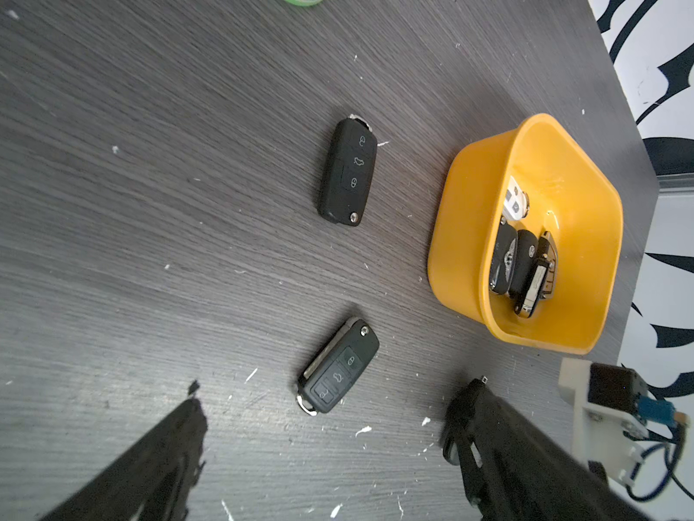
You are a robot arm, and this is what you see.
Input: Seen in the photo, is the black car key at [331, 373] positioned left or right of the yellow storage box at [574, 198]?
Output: left
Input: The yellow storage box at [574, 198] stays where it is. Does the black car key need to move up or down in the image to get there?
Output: up
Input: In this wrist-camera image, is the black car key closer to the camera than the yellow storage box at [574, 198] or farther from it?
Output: closer
